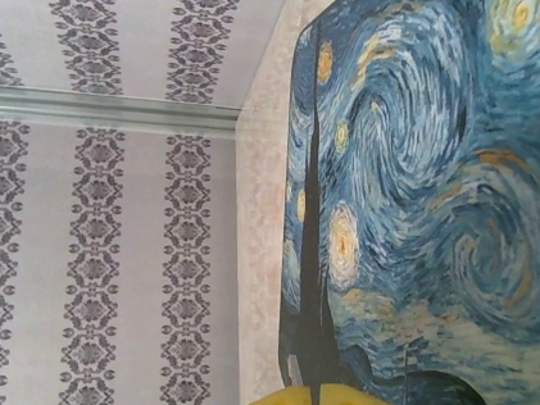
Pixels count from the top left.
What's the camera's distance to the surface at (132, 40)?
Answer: roughly 26.0 in
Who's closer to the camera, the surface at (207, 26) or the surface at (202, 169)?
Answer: the surface at (207, 26)
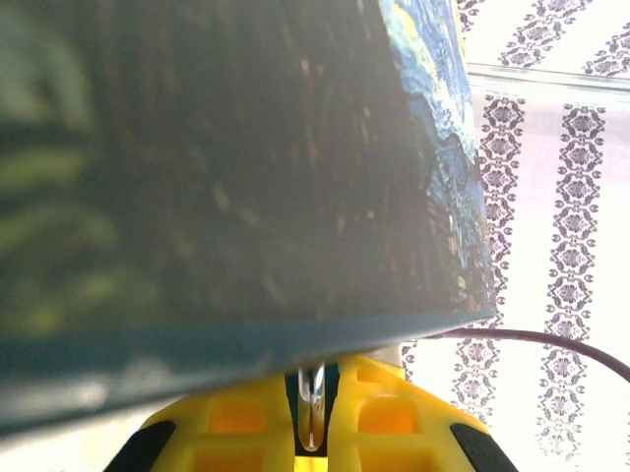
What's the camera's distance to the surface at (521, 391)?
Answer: roughly 24.2 in
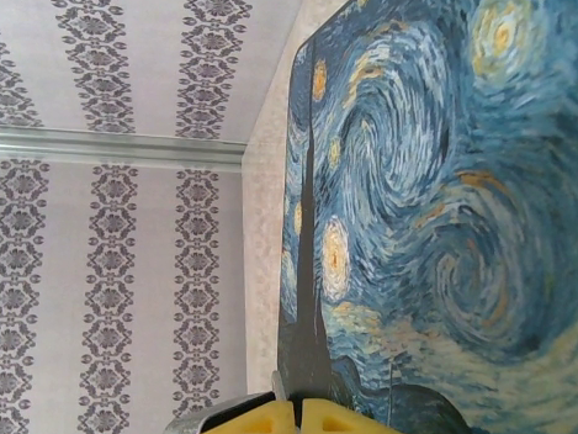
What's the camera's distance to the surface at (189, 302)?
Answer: roughly 30.4 in
